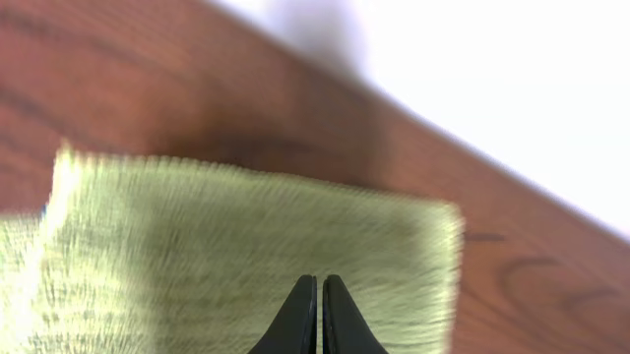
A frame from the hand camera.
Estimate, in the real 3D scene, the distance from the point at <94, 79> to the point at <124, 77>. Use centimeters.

I'd say 1.7 centimeters.

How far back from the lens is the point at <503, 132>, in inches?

The point at <503, 132> sits about 12.8 inches away.

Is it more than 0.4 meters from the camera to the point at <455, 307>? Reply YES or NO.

NO

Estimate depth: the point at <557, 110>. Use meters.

About 0.283 meters from the camera.

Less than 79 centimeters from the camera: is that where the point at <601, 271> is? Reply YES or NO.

YES

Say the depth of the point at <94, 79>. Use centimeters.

20.3 centimeters.

